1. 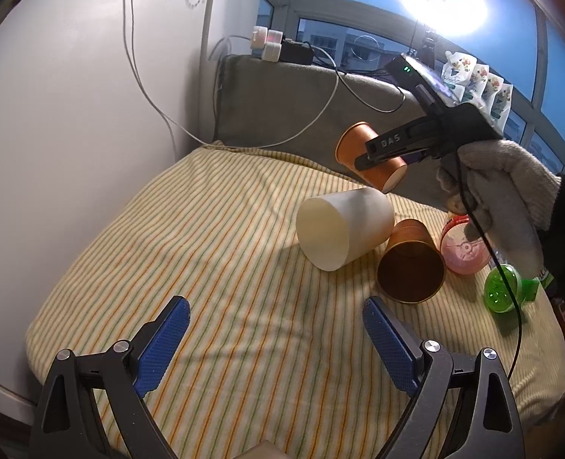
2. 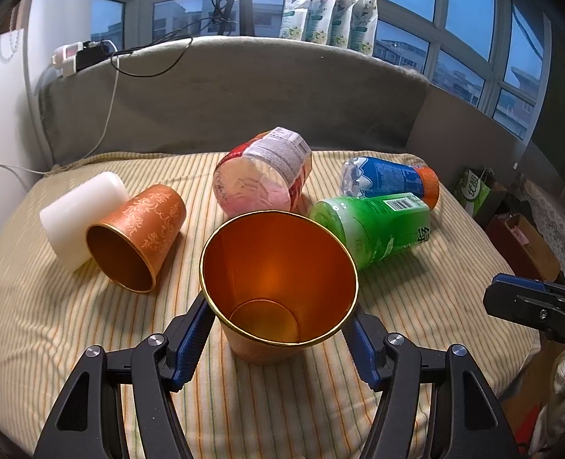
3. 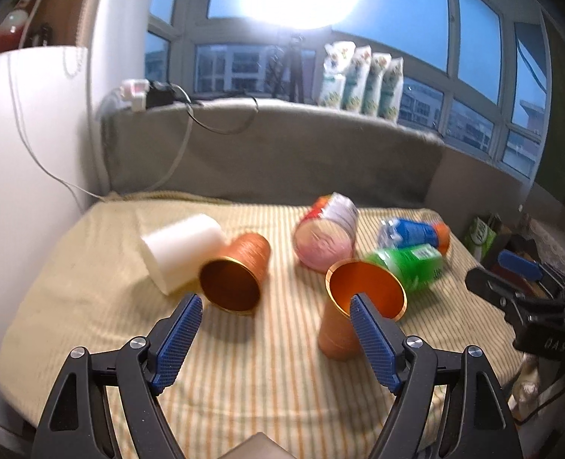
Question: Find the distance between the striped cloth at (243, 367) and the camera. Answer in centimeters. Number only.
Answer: 18.8

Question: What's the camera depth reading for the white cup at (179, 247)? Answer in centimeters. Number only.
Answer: 23.6

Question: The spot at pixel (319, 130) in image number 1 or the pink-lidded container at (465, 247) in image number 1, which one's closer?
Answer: pink-lidded container at (465, 247) in image number 1

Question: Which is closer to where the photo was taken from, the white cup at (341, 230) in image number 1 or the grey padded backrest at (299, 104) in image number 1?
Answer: white cup

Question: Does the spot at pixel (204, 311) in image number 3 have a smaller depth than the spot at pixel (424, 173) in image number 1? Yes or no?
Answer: Yes.

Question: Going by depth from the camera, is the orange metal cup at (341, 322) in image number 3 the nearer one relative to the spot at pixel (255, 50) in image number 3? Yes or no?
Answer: Yes.

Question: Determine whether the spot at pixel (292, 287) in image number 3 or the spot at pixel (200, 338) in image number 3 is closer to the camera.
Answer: spot at pixel (200, 338) in image number 3

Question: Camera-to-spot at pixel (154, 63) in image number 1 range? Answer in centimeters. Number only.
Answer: 26.2

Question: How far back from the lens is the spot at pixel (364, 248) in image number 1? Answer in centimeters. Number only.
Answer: 21.5

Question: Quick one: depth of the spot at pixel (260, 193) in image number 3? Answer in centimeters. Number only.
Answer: 50.1

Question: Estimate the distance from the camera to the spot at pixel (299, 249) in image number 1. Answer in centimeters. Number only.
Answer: 25.2

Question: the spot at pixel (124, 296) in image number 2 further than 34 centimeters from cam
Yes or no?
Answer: No.

